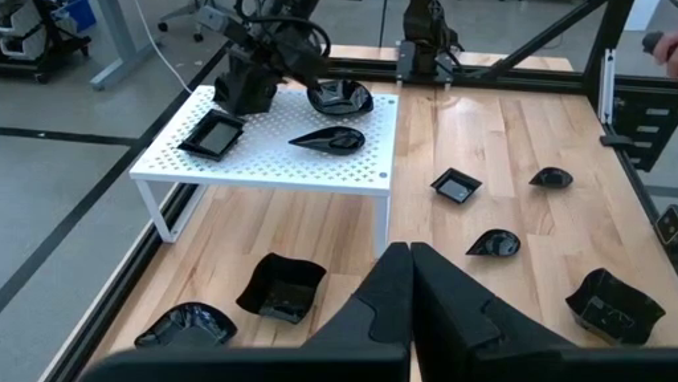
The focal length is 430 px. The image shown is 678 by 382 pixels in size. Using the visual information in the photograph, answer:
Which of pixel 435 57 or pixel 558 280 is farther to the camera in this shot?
pixel 435 57

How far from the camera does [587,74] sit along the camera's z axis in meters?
0.869

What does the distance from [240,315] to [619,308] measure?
0.453 metres

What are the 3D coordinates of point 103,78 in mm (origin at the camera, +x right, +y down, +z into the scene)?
(-1408, -674, 2681)

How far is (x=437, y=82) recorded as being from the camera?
3.043 feet

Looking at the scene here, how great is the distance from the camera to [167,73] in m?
2.799

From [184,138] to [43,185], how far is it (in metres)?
1.846

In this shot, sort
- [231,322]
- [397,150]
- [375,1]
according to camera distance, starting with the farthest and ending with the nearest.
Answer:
[375,1], [397,150], [231,322]

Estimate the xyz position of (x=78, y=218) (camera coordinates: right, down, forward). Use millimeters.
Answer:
(-1077, 112, 1860)

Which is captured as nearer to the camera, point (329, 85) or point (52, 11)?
point (329, 85)

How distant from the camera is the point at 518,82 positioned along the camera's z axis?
908mm

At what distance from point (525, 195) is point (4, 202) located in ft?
7.086

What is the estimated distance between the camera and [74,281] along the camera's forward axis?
1.612 meters

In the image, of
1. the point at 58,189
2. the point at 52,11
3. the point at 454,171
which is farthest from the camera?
the point at 52,11

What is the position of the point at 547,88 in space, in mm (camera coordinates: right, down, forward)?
(455, -224, 898)

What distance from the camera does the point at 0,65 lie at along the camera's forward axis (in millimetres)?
2750

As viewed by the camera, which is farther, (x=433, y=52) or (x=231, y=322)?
(x=433, y=52)

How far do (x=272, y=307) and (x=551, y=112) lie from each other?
68.0cm

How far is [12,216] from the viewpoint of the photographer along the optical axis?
1.885m

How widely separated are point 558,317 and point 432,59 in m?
0.601

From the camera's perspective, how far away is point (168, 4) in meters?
3.523

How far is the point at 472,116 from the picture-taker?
84.2 cm

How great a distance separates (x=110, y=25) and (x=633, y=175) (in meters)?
2.844
